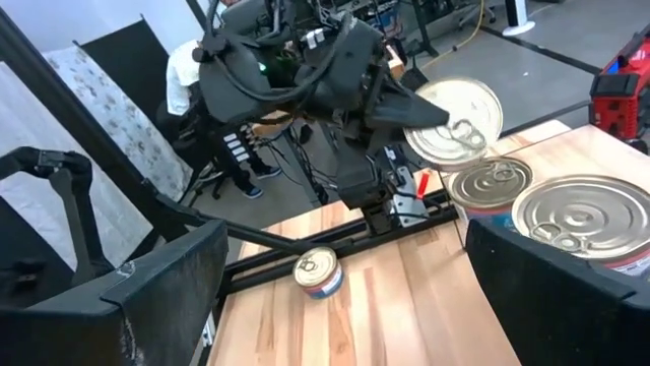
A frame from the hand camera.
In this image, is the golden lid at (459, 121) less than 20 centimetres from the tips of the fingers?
No.
